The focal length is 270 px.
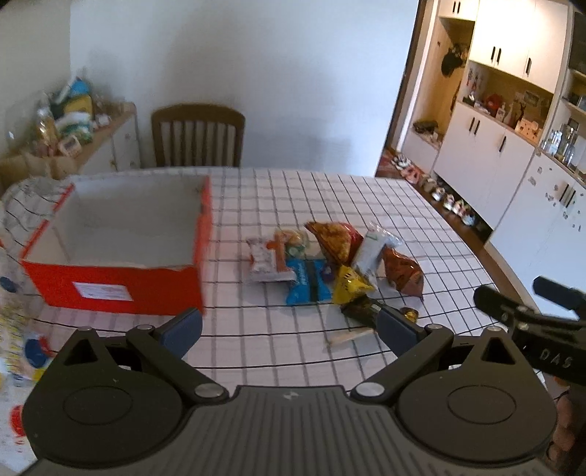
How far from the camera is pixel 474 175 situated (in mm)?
1889

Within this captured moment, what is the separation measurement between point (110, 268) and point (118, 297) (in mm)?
60

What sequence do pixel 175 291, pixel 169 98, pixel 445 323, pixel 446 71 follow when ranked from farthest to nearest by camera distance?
pixel 446 71 → pixel 169 98 → pixel 445 323 → pixel 175 291

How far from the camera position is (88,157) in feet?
2.025

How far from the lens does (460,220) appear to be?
6.937ft

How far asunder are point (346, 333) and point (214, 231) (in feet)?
0.931

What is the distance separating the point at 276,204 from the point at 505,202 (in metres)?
1.969

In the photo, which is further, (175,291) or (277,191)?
(277,191)

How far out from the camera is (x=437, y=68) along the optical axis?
221.7cm

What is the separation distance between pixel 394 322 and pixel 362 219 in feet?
1.582

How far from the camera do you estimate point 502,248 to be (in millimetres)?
1653

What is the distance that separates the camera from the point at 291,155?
51.27 inches

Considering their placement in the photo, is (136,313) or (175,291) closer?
(175,291)

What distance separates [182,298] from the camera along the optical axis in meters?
0.314

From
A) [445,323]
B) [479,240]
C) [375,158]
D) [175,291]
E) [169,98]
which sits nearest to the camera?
[175,291]

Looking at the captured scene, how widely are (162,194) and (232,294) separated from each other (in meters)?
0.212

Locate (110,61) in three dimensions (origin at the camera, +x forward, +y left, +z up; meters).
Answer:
(0.787, 0.770, 0.785)

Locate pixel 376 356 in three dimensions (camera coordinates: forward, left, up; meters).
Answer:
(0.336, -0.116, -0.151)

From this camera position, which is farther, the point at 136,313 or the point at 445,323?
the point at 445,323

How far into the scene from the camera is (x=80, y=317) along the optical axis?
0.980ft

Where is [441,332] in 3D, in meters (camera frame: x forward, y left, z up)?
(0.081, -0.052, -0.031)

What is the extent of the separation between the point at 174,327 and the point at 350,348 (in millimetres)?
292

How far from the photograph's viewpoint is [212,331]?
33.3 cm
